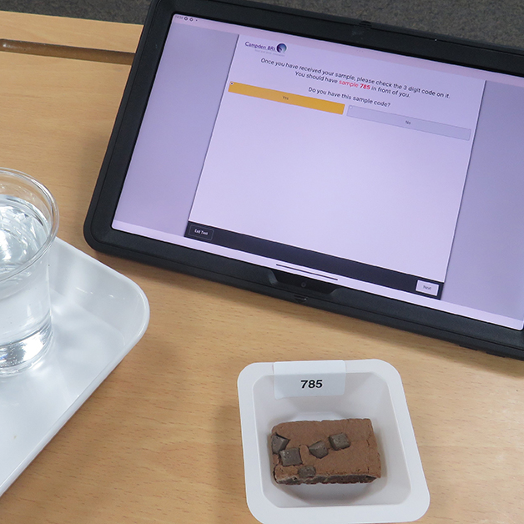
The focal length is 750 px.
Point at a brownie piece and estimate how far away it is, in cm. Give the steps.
Position in the image: (324, 452)
Edges: (271, 453), (377, 452)
Size in the image = sqrt((377 - 271)^2 + (453 - 452)^2) = 106 px
Physical size ≈ 4.9 cm
Depth = focal length * physical size / size in the image = 750 * 4.9 / 106 = 34.7 cm
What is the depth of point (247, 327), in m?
0.405
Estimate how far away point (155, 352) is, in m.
0.394
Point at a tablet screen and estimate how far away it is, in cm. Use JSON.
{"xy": [348, 166], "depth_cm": 40.0}
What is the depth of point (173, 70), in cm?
42.4
